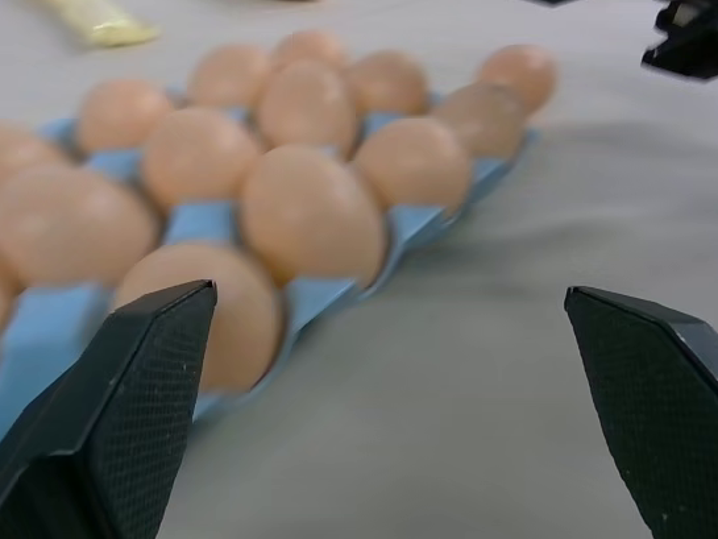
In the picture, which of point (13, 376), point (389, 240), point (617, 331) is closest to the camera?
point (617, 331)

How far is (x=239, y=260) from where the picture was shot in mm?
133

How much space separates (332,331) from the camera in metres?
0.172

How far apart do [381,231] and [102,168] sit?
0.310 ft

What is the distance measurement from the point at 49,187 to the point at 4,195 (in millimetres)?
11

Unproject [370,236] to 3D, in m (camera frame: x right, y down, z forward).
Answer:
(0.003, -0.010, 0.151)

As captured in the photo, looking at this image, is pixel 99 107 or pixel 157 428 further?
pixel 99 107

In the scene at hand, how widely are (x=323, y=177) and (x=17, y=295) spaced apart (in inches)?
3.32

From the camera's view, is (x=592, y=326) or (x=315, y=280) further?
(x=315, y=280)

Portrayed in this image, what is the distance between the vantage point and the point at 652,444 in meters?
0.075

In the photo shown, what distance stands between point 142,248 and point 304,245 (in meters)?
0.045

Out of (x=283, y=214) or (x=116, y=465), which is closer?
(x=116, y=465)

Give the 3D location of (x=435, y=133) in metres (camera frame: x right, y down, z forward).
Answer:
(0.026, -0.046, 0.178)

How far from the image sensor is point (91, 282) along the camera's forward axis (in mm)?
133

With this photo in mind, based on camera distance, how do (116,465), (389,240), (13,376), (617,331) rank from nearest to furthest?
1. (116,465)
2. (617,331)
3. (13,376)
4. (389,240)

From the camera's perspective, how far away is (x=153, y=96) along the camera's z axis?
18.6cm

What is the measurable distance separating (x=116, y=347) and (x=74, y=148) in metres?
0.147

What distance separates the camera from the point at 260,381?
13.0 centimetres

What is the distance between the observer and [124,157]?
0.173 m

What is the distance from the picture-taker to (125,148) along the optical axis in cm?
17.9

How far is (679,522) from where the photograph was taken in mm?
69

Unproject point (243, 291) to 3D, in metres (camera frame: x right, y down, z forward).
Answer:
(-0.028, 0.005, 0.126)

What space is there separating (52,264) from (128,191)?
3.0 cm
